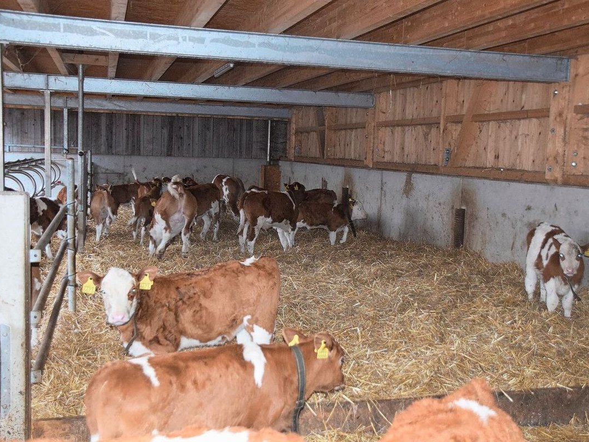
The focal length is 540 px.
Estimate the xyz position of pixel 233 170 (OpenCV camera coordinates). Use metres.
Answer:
(-2.52, -2.10, 22.72)

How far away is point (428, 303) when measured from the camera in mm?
7143

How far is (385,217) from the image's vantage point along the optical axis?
12.9 metres

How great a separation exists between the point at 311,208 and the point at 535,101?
16.9ft

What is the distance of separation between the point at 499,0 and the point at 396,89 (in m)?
7.22

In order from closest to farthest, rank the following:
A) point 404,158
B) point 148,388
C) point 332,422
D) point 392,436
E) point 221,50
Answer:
point 392,436 < point 148,388 < point 332,422 < point 221,50 < point 404,158

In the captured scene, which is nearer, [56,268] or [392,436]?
[392,436]

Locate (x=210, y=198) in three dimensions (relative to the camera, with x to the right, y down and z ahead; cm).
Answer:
(-191, -51, 1235)

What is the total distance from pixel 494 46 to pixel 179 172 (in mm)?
16655

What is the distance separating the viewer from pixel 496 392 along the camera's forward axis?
444 cm

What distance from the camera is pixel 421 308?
695 cm

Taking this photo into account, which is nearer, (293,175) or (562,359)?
(562,359)

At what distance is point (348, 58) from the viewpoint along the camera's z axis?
18.7 feet

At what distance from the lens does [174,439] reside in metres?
1.74

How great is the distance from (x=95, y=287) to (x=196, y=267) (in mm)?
4584

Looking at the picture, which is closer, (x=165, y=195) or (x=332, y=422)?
(x=332, y=422)

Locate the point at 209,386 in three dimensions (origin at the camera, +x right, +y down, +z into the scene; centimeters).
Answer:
(-54, 104, 345)

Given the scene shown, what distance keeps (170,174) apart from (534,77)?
17364 millimetres

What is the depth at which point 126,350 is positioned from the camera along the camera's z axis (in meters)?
4.70

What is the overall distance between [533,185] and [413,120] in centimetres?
403

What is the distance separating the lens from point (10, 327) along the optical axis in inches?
128

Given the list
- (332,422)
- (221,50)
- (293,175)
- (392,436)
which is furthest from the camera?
(293,175)

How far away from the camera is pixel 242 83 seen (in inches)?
439
